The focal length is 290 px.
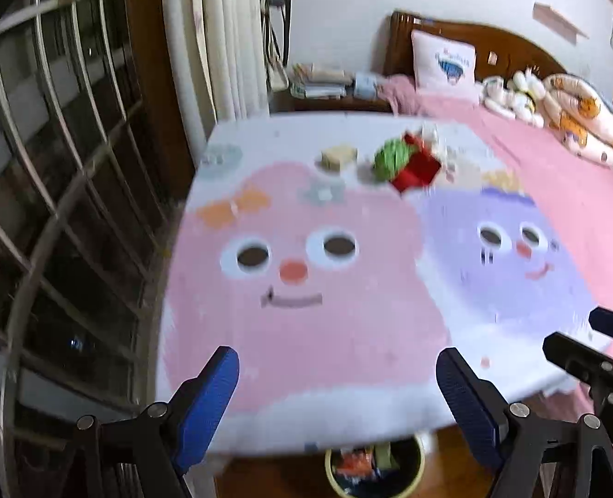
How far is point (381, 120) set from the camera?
61.8 centimetres

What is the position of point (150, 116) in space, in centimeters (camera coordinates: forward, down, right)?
(71.2, -41.4, -48.3)

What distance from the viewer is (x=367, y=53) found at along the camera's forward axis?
1305 millimetres

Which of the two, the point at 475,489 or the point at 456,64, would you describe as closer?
the point at 475,489

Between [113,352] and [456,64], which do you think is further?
[456,64]

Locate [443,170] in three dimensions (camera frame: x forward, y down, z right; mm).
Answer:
(487, -156, 256)

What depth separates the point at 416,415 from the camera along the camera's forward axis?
0.225 metres

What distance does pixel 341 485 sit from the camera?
529mm

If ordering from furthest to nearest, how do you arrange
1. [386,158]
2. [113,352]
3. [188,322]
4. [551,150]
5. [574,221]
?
[551,150]
[574,221]
[113,352]
[386,158]
[188,322]

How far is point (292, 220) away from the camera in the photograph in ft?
1.295

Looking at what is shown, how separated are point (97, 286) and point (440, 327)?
2.165 ft

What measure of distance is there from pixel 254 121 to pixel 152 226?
476mm

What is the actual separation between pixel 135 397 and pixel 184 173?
70.0cm

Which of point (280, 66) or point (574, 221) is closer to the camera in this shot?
point (574, 221)

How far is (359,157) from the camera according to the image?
1.649 feet

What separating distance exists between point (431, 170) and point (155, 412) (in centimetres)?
47.9

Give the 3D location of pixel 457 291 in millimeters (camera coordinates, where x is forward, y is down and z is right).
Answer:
(314, 50, 186)

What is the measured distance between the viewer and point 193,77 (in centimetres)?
63.1

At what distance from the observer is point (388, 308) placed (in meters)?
0.303

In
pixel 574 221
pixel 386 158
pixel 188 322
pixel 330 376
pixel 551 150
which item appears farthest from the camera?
pixel 551 150

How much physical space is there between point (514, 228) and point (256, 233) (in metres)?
0.416

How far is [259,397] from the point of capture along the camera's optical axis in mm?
244

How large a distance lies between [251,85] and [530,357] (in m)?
1.057
